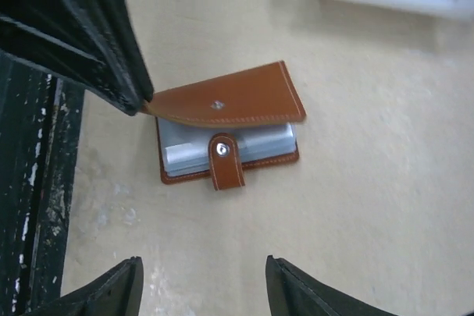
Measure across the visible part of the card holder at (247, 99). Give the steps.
Physical size ~ 7.4 cm
Edge pixels: (215, 78), (242, 185)
Size in pixels = sqrt((242 - 215)**2 + (185 - 78)**2) = 110 px
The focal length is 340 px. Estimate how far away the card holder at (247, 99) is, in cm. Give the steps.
Depth = focal length * physical size / size in pixels = 340 * 7.4 / 110 = 22.9 cm
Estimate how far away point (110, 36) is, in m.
0.16
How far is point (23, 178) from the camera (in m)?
0.28
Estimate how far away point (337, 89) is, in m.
0.25
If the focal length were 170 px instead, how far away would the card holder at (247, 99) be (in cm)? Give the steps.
Depth = focal length * physical size / size in pixels = 170 * 7.4 / 110 = 11.4 cm
